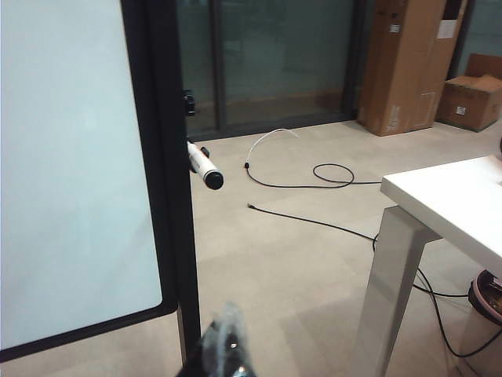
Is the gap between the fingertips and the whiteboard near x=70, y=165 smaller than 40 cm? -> Yes
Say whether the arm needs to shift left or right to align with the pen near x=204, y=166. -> Left
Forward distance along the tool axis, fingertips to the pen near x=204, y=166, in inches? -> 7.5 in
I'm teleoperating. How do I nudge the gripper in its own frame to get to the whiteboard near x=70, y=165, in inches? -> Left 5.6 in; down 2.1 in; forward 7.4 in
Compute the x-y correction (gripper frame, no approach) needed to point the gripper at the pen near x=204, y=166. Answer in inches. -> Left 1.4 in; down 2.1 in
